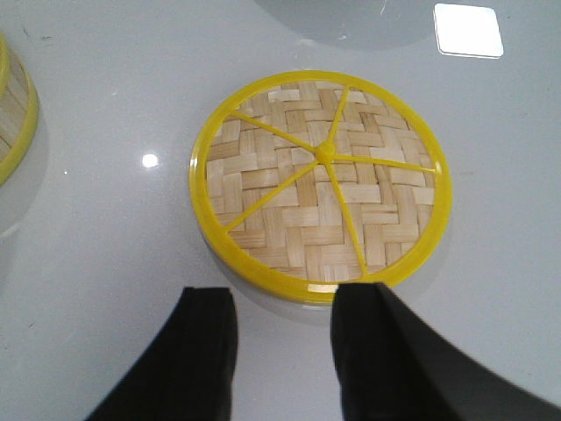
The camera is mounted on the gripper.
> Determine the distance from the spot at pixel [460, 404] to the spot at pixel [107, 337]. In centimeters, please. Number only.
30.2
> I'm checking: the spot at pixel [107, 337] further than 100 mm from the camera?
yes
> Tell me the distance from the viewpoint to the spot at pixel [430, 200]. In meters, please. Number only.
0.359
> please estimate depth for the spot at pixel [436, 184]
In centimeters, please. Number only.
36.7
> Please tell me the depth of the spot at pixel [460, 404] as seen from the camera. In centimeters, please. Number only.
6.5
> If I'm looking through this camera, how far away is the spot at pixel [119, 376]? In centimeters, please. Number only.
30.7
